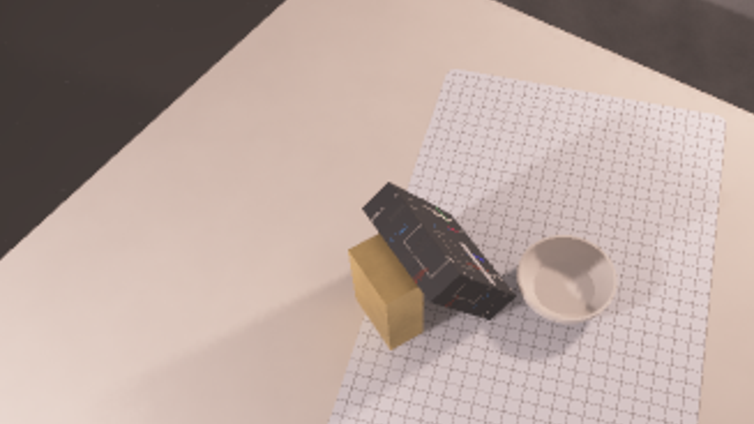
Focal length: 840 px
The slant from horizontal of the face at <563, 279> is 0°.
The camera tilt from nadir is 34°.
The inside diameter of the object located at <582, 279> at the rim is 80 millimetres.
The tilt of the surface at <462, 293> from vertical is 0°.
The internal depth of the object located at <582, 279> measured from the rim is 19 millimetres.
